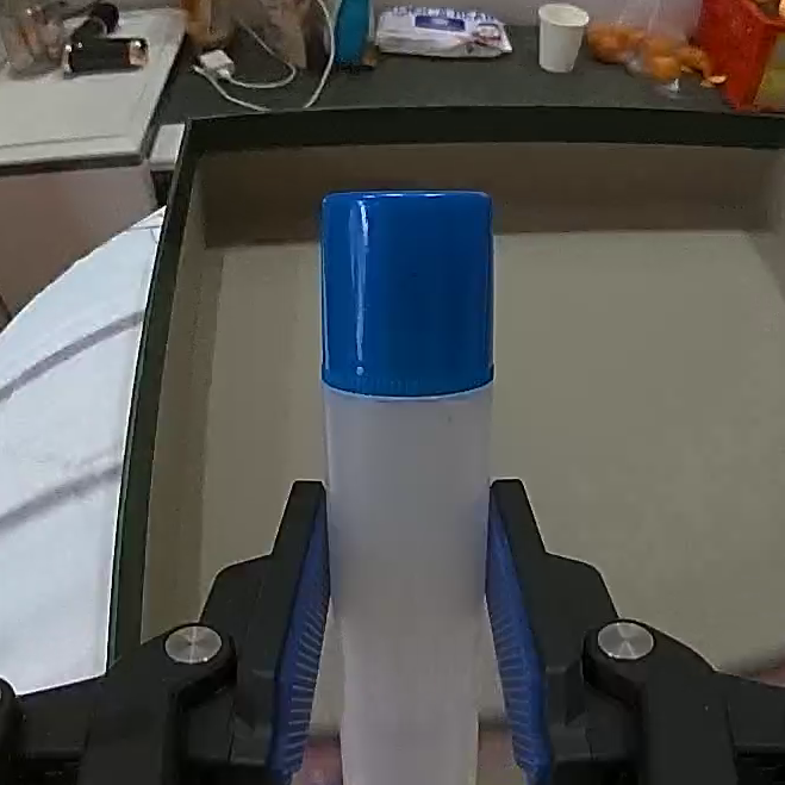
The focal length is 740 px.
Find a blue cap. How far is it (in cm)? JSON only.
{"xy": [406, 259], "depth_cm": 9.9}
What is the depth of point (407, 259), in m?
0.099
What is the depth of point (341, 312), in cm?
10.0
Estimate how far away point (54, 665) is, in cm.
19.1
